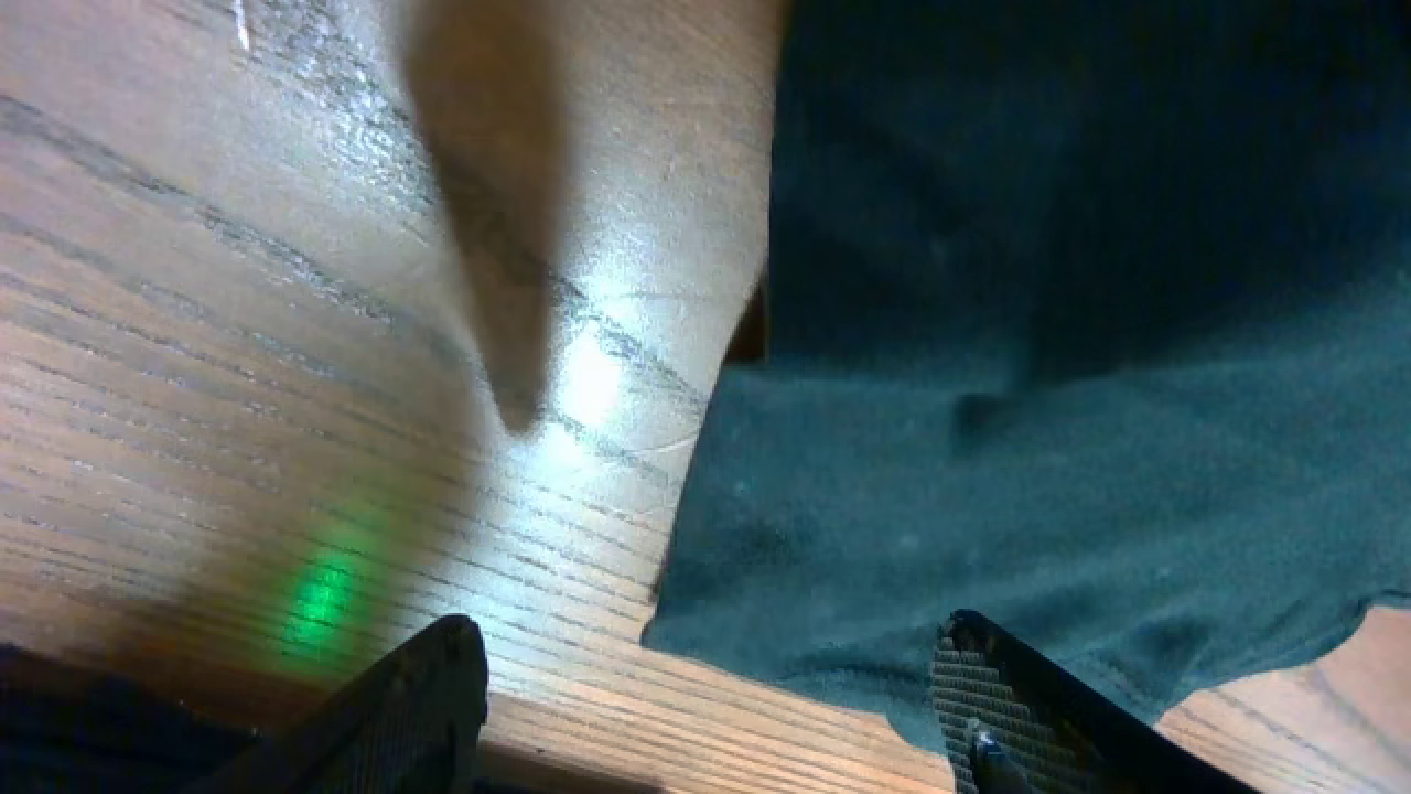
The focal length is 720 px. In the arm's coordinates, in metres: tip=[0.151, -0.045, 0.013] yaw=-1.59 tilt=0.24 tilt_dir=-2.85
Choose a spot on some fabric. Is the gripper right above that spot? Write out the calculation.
Fabric: at (1061, 431)
Spot straight below the gripper: (693, 500)
Gap right in the image: about 0.057 m
Gap up in the image: about 0.014 m
Image right, in the arm's axes = (cos(yaw), sin(yaw)) = (cos(-1.59), sin(-1.59)) = (-0.019, -1.000)
Image up, in the arm's axes = (-sin(yaw), cos(yaw)) = (1.000, -0.019)
Move = gap right * image right + gap up * image up = 0.057 * (-0.019, -1.000) + 0.014 * (1.000, -0.019) = (0.013, -0.057) m
New position = tip + move = (0.151, -0.045) + (0.013, -0.057) = (0.164, -0.102) m
Length of the move = sqrt(0.013^2 + (-0.057)^2) = 0.058 m
Lined up (within 0.02 m)? 0.058 >= 0.02, so no
